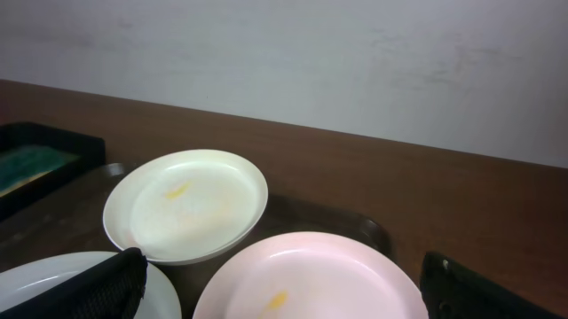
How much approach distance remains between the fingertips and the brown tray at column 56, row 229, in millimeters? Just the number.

190

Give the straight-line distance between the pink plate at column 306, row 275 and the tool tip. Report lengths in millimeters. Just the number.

210

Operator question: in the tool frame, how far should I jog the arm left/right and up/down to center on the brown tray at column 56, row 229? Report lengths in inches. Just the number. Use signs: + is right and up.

(-10.2, -5.4)

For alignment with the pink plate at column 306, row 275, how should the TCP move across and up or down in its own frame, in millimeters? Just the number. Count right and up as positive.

(24, -154)

